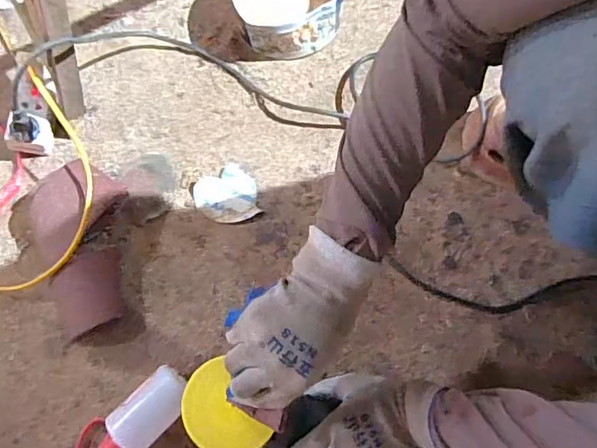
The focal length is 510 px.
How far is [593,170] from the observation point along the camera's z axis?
29.6cm

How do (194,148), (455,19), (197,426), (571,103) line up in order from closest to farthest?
(571,103)
(455,19)
(197,426)
(194,148)

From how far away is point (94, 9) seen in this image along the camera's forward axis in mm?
741

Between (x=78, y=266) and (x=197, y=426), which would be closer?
(x=197, y=426)

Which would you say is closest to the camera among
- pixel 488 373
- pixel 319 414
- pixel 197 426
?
pixel 197 426

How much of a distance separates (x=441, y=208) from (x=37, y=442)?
1.789 ft

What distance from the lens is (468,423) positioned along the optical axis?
41.9 centimetres

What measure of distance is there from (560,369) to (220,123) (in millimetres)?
503

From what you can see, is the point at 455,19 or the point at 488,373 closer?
the point at 455,19

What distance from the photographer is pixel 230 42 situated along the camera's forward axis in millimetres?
714

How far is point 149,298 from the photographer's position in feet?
1.97

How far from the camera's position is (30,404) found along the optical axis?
1.840ft

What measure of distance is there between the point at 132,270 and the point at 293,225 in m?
0.20

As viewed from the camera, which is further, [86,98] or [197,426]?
[86,98]

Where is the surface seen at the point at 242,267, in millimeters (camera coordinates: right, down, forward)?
(-68, 54, 613)

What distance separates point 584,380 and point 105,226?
1.905 feet

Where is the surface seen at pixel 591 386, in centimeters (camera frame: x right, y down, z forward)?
(32.0, 17.9, 55.8)

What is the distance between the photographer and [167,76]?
699 millimetres

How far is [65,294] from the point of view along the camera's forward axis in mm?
596

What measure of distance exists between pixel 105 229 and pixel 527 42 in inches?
19.53

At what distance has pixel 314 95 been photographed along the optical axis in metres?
0.69

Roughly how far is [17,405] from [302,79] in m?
0.54

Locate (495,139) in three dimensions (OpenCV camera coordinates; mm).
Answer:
(222, -94, 592)
